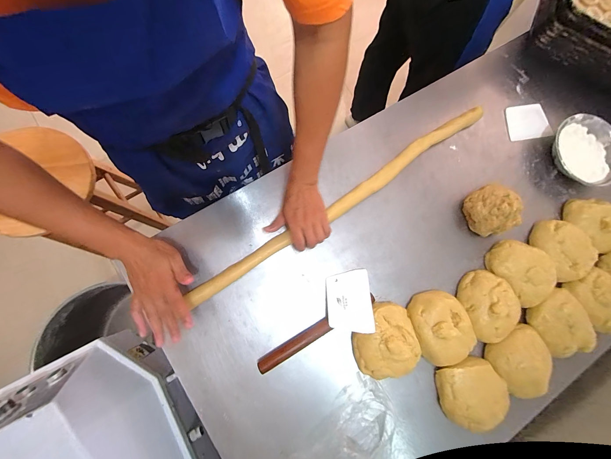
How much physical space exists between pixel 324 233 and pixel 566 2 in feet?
2.696

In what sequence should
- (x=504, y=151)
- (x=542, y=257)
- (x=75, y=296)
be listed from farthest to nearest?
(x=75, y=296) > (x=504, y=151) > (x=542, y=257)

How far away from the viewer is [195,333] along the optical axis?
0.527 m

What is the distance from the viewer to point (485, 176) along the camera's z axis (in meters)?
0.646

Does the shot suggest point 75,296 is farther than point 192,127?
Yes

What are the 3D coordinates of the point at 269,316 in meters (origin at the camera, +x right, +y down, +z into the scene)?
(-0.077, 0.188, 0.553)

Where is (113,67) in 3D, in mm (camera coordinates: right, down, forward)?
(-174, -147, 232)

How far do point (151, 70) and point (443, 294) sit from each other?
0.631m

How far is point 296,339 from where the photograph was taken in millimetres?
533

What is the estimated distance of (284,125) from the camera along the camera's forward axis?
0.625 meters

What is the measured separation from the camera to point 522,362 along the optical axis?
0.539 metres

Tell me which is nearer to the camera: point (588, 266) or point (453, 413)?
point (453, 413)

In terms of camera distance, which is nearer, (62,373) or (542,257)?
(62,373)

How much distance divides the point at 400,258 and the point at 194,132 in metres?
0.495

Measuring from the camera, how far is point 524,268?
1.857ft

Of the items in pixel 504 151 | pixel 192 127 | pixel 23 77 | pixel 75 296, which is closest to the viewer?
pixel 23 77

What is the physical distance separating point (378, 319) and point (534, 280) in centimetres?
36.1

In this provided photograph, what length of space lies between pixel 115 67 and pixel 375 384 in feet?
2.129

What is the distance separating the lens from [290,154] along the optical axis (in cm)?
69.3

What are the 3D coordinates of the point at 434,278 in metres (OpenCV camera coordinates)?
(0.301, 0.114, 0.597)

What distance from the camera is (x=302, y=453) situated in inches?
19.51

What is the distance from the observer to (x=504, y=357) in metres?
0.547

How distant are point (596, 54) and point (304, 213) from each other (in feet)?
2.802
